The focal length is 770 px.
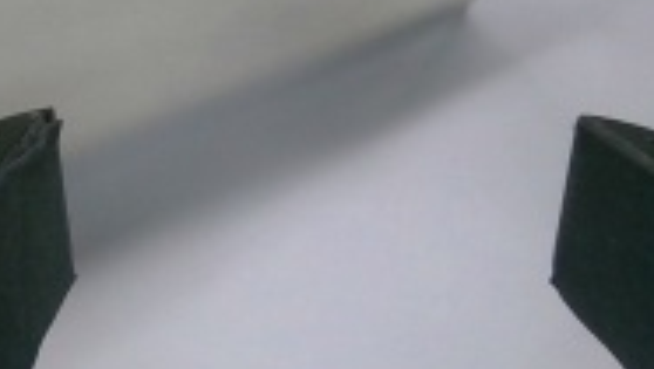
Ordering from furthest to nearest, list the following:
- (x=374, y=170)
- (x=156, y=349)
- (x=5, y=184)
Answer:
(x=374, y=170)
(x=156, y=349)
(x=5, y=184)

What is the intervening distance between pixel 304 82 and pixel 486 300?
0.120 meters

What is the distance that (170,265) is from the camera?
0.864 feet

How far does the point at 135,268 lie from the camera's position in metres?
0.257

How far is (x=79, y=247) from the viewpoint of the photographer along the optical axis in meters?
0.253

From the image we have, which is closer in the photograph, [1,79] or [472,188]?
[1,79]

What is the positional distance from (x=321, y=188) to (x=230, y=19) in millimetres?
85

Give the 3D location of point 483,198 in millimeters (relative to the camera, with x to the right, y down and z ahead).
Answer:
(67, 6, 337)

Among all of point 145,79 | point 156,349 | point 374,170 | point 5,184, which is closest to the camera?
point 5,184

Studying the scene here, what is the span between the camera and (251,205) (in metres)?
0.291

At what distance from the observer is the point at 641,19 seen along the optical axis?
475 mm

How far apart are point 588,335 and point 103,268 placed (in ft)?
0.633

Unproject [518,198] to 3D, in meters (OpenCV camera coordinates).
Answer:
(0.084, 0.006, 0.346)

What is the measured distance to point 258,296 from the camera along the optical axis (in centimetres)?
26.9

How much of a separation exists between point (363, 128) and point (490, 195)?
0.205 ft

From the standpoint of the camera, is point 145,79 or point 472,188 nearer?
point 145,79

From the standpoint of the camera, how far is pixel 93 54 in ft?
0.938

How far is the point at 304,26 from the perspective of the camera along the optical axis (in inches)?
13.66

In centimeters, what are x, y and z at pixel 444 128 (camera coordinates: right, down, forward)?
(5.3, -2.6, 35.4)

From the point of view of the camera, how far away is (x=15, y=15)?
0.282m

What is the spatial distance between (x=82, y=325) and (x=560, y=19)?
32.3 centimetres

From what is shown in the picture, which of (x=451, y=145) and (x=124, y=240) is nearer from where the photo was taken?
(x=124, y=240)

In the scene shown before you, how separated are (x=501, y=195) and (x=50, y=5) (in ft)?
0.674
